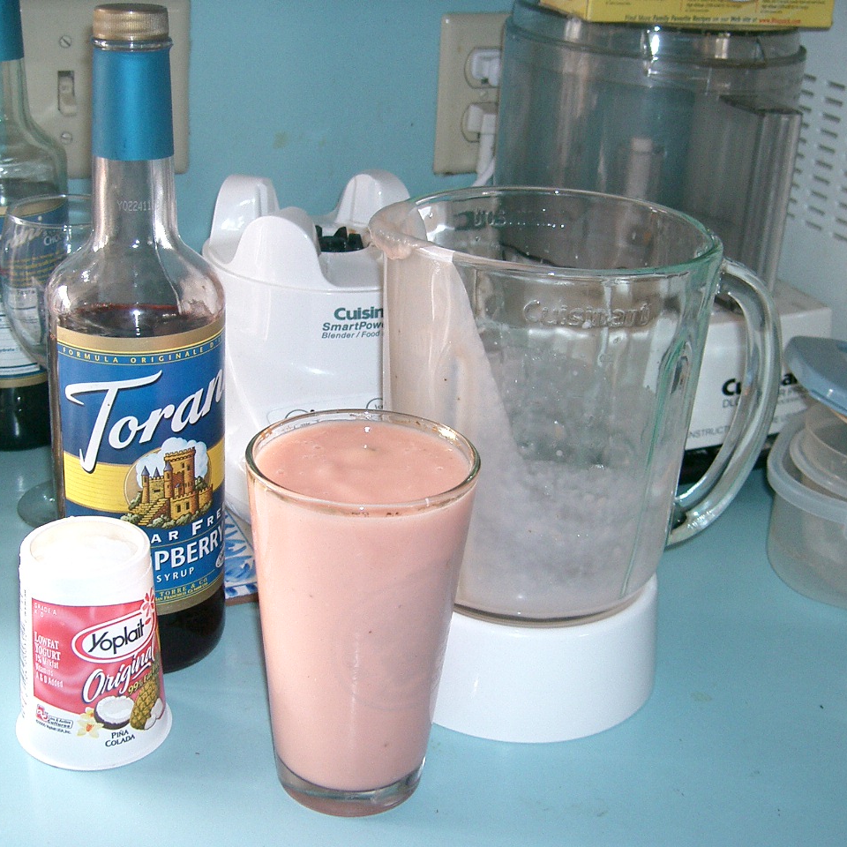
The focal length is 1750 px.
Range to the glass blender pitcher?

about 73.2 cm

Camera distance of the blender pitcher handle?

about 77.2 cm

Estimate how far from the lens the point at 678,350 is.

about 72.4 cm

Compare the depth of the point at 52,163 and the yoplait yogurt container at 88,645. Which is farther?

the point at 52,163

how far away is the glass of pink smoothie at 355,596 from the camera in this shot

about 64.8 cm

What is the depth value of the point at 359,626?

about 65.5 cm

